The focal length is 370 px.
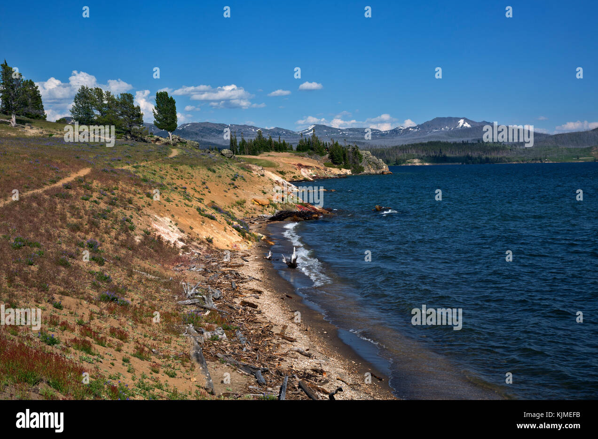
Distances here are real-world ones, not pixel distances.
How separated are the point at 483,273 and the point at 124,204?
32212mm

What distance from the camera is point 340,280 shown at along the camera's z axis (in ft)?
102

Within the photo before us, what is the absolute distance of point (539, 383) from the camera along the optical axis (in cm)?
1607

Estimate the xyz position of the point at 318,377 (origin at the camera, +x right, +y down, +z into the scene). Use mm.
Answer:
(815, 6602, 15446)

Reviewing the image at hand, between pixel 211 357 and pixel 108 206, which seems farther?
pixel 108 206

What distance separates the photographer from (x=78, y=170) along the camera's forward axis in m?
39.0

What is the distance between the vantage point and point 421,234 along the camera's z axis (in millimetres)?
47834

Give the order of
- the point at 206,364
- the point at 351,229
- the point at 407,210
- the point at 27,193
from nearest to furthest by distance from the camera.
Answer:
the point at 206,364 < the point at 27,193 < the point at 351,229 < the point at 407,210

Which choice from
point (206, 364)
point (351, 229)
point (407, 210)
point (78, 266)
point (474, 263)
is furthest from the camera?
point (407, 210)

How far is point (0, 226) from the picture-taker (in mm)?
20366

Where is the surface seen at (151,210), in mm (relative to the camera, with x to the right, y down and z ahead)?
(-14343, -866, 35834)

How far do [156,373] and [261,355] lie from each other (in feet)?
16.7

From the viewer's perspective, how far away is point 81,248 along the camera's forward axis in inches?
882

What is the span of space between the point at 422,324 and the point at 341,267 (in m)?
12.9

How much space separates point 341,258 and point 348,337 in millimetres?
17091

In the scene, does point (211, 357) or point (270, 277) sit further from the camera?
point (270, 277)

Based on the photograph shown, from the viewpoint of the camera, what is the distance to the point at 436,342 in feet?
66.2

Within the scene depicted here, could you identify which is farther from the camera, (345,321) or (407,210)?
(407,210)

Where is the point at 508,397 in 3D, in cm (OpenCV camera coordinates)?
(858, 732, 1517)

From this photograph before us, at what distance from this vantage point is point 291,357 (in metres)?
17.1

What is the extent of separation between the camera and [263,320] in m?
21.1

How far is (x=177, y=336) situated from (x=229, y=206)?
41155mm

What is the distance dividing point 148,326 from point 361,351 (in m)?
10.5
